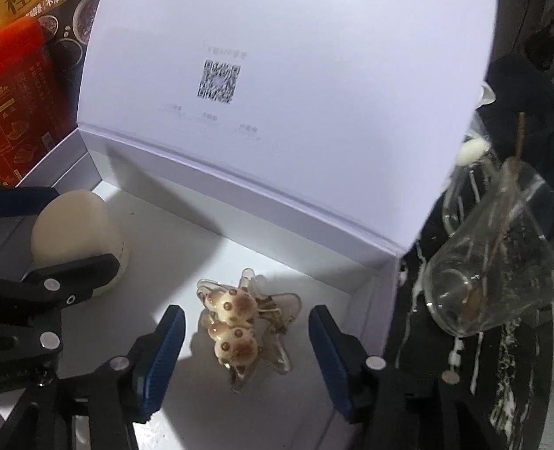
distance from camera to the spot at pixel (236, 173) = 4.7in
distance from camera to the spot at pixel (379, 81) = 3.4in
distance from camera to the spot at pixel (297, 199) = 4.6in
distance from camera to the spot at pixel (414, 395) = 2.5in
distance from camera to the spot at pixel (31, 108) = 5.1in
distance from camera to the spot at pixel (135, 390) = 2.4in
